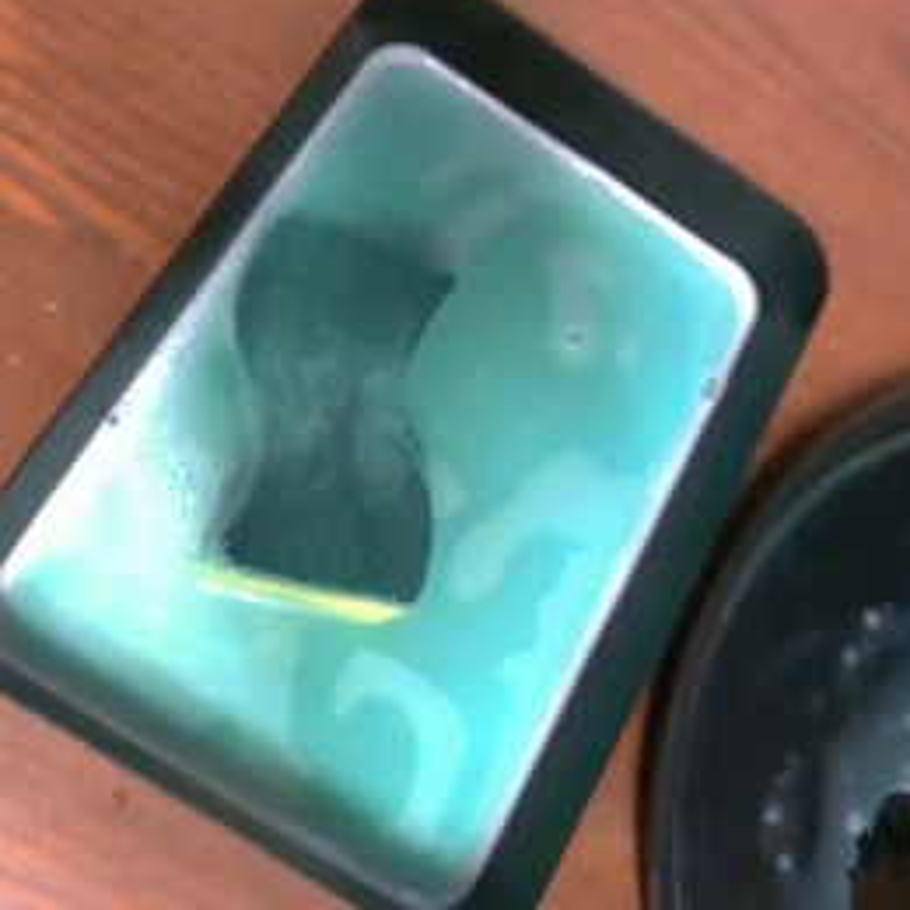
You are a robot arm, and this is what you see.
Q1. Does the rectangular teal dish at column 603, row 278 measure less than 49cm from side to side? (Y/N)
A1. Y

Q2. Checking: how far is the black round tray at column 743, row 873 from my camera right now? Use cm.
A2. The black round tray at column 743, row 873 sits about 36.8cm away.

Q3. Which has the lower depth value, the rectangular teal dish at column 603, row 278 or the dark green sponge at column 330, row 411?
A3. Should be the dark green sponge.

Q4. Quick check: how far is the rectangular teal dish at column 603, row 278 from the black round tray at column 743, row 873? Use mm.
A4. Straight line: 205mm.

